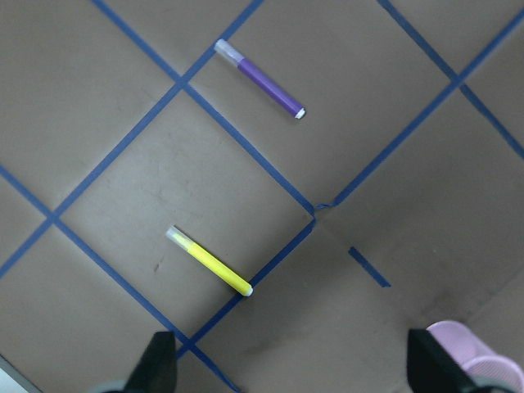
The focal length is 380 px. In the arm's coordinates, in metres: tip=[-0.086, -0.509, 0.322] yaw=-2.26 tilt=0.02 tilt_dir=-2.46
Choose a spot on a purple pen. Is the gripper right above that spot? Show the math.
Purple pen: at (224, 49)
Going straight down, the gripper lands at: (268, 215)
Gap right in the picture ≈ -0.051 m
Gap up in the picture ≈ 0.203 m
Picture right, in the arm's axes = (cos(yaw), sin(yaw)) = (cos(-2.26), sin(-2.26)) = (-0.636, -0.772)
Picture up, in the arm's axes = (-sin(yaw), cos(yaw)) = (0.772, -0.636)
Move = gap right × picture right + gap up × picture up = -0.051 × (-0.636, -0.772) + 0.203 × (0.772, -0.636) = (0.189, -0.090) m
Goal = tip + move = (-0.086, -0.509) + (0.189, -0.090) = (0.103, -0.599) m
Length of the move = √(0.189² + (-0.090)²) = 0.209 m
Lined up (within 0.02 m)? 0.209 ≥ 0.02, so no
